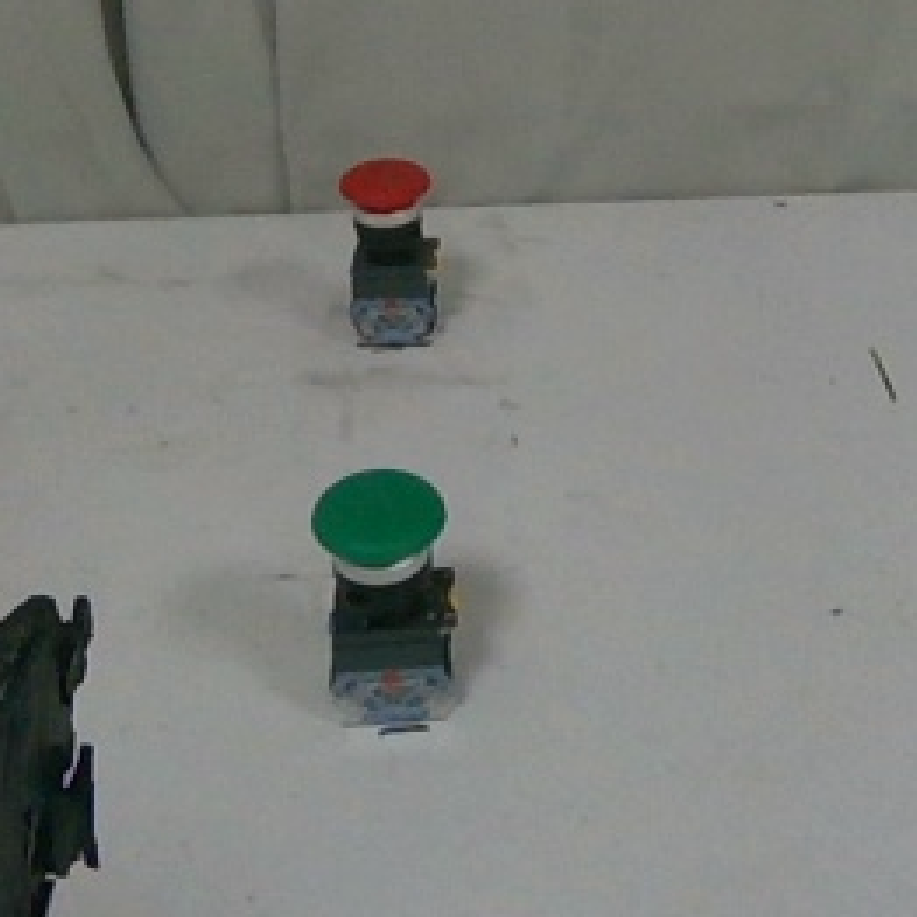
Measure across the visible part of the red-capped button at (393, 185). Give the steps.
Real size ≈ 3.6 cm
Edges: (341, 185), (428, 185)
Size in the image = 428 - 341 = 87 px
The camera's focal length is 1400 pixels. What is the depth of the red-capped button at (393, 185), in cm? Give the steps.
Depth = focal length × real size / size in the image = 1400 × 3.6 / 87 = 57.9 cm
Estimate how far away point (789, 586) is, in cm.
47.8
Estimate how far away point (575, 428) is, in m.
0.556
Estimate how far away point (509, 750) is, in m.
0.421
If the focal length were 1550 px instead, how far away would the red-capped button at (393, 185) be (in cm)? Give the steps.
Depth = focal length × real size / size in the image = 1550 × 3.6 / 87 = 64.1 cm
